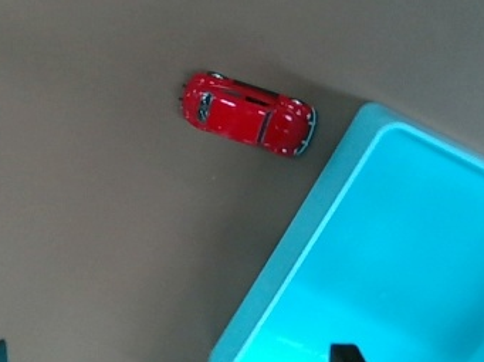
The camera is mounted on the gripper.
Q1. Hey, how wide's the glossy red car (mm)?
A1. around 40 mm

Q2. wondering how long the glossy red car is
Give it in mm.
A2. around 96 mm

